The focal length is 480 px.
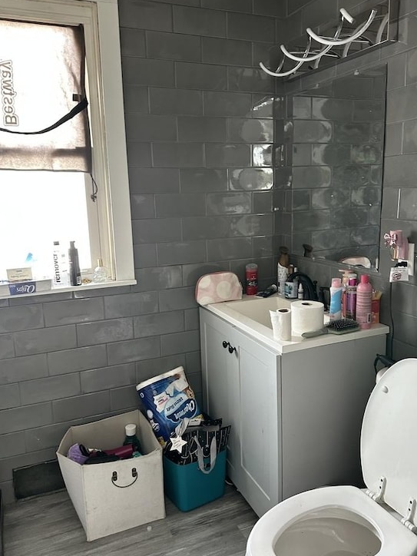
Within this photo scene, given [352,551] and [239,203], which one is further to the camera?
[239,203]

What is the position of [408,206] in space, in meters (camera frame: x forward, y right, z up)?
(1.84, 0.77, 0.27)

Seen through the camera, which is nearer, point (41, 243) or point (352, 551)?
point (352, 551)

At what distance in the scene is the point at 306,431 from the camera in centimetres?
192

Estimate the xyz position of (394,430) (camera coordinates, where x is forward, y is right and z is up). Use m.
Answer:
(1.63, 0.63, -0.52)

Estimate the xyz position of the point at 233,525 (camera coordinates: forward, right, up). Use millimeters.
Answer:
(2156, 110, -1108)

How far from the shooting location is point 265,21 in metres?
2.46

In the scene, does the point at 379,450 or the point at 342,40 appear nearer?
the point at 379,450

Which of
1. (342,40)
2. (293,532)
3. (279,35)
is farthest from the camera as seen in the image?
(279,35)

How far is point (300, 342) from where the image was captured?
183cm

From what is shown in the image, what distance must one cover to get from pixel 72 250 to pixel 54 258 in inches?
3.7

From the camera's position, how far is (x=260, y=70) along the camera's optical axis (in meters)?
2.49

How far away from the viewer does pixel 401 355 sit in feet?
6.36

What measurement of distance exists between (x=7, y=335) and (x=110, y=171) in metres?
0.90

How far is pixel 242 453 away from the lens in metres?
2.22

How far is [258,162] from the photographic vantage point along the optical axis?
2.56 metres

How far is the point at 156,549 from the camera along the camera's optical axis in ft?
6.70

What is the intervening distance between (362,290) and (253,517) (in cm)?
115

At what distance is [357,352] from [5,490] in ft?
5.86

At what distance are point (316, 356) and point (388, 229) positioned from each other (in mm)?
597

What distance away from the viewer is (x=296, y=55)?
2343 mm

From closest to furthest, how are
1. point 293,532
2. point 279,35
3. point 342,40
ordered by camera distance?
point 293,532 < point 342,40 < point 279,35

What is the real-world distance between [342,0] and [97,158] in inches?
51.0
